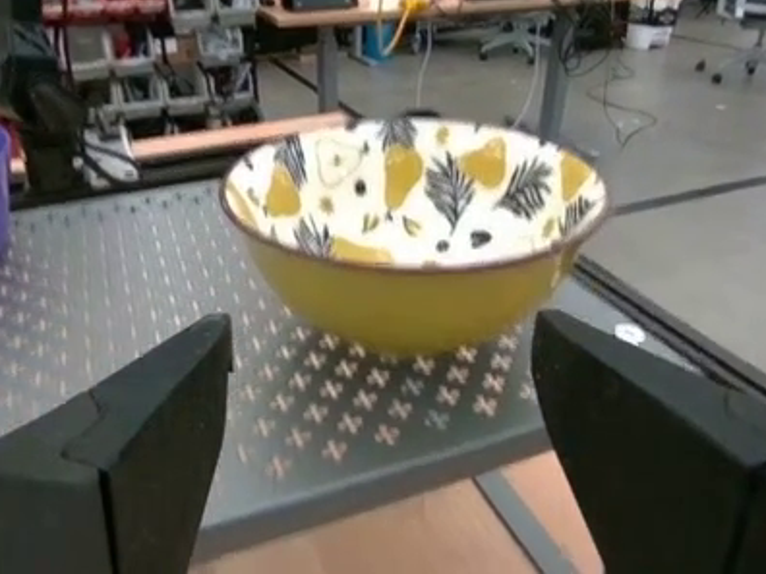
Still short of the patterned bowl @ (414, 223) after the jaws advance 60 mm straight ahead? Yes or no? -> Yes.
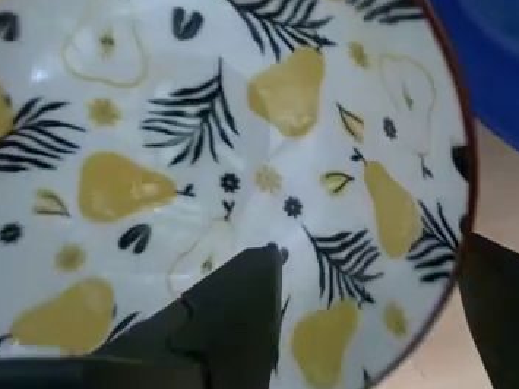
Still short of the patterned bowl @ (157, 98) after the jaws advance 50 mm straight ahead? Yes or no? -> No.
